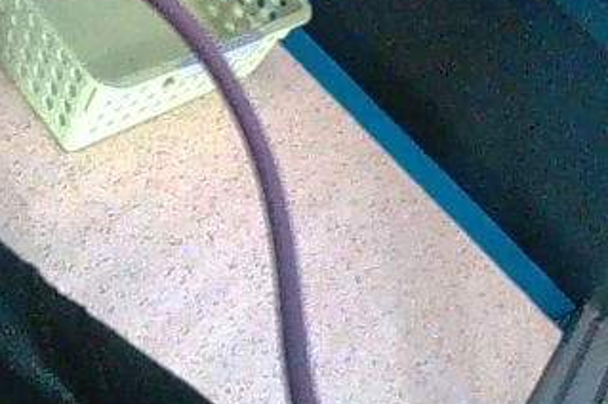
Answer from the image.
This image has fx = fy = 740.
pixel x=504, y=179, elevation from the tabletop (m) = 0.032
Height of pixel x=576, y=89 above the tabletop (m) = 0.132
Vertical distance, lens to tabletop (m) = 0.405
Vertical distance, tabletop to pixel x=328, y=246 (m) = 0.000
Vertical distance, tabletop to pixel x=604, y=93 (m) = 0.145
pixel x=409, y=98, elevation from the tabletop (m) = 0.022
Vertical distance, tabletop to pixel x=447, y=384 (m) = 0.000
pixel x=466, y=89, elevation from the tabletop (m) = 0.068
